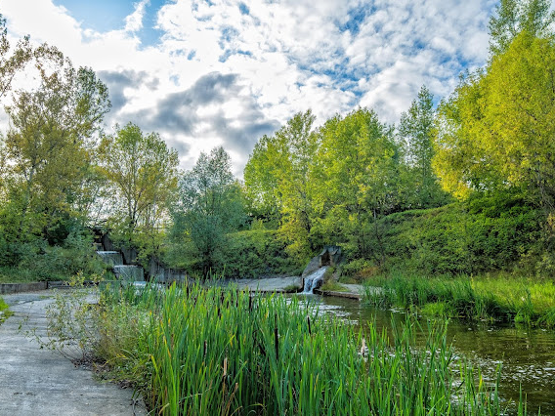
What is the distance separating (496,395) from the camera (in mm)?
1824

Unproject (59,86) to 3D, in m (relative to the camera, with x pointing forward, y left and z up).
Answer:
(18.14, 10.63, 5.92)

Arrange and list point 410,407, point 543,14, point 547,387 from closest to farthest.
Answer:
1. point 410,407
2. point 547,387
3. point 543,14

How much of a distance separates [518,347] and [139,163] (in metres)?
25.3

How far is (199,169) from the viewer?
21.9 m

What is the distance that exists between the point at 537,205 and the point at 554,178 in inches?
131

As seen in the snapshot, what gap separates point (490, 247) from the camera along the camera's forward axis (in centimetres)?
1553

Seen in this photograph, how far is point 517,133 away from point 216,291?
38.1ft

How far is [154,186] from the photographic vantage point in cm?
2629

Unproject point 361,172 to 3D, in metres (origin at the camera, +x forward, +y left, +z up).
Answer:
(19.64, -4.30, 1.85)

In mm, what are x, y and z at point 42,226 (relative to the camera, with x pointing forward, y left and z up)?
(16615, 10486, -804)

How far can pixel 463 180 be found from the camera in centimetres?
1594

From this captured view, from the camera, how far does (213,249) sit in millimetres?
21575

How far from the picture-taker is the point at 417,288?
33.4 feet

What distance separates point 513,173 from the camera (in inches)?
482

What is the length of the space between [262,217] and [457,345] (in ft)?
116

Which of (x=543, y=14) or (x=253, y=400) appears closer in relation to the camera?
(x=253, y=400)

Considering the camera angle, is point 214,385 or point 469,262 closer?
point 214,385

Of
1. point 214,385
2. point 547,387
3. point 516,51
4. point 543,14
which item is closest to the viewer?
point 214,385

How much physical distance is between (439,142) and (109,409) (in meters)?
17.3

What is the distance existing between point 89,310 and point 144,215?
2340 cm

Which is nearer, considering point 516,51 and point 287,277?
point 516,51

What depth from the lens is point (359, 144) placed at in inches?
826
